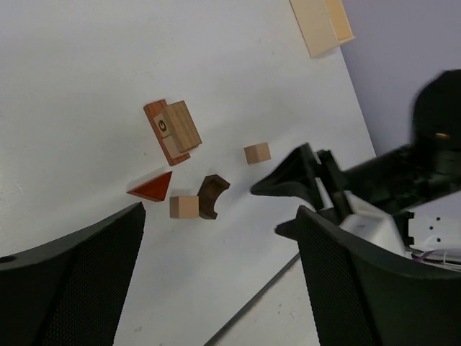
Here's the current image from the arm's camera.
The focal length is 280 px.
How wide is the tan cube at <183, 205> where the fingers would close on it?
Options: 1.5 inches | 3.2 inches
1.5 inches
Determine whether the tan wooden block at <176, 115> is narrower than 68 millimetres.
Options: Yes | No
Yes
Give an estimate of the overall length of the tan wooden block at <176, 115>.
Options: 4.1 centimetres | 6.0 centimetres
6.0 centimetres
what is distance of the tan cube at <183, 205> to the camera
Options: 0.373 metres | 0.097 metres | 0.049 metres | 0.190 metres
0.373 metres
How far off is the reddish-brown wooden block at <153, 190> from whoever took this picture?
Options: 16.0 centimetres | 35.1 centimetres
35.1 centimetres
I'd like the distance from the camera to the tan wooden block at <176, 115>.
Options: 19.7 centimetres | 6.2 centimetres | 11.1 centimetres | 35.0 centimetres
35.0 centimetres
